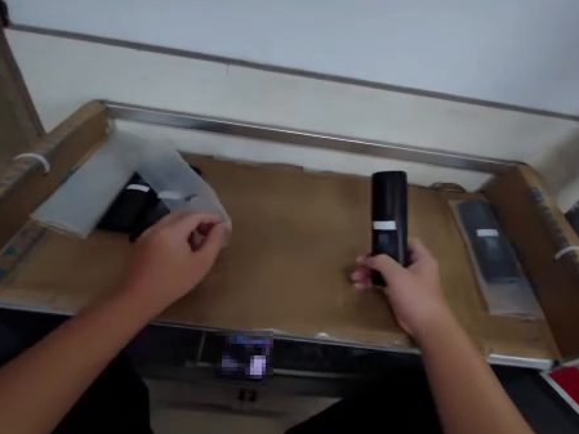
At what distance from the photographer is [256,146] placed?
1.966 ft

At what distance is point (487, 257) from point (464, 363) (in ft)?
0.716

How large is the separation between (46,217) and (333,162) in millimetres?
384

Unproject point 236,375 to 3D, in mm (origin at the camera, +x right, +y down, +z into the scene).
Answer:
(-77, 307, 636)

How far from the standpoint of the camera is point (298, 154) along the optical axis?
1.975 feet

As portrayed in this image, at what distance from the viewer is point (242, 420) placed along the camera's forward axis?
2.986ft

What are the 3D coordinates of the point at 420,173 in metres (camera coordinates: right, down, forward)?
(0.208, -0.092, 0.630)

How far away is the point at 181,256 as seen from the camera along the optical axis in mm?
398

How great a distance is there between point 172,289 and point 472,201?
0.451 m

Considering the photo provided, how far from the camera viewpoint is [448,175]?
2.054ft

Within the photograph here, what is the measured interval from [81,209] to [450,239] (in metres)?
0.475

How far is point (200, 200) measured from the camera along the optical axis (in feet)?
1.623

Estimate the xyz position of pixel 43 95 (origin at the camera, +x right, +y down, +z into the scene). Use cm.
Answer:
(-33.6, -22.2, 54.8)

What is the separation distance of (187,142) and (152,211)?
0.540 feet

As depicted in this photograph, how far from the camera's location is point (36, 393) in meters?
0.305

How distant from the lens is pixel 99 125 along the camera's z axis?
0.535m

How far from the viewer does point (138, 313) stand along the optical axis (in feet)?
1.205

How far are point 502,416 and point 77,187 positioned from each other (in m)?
0.524
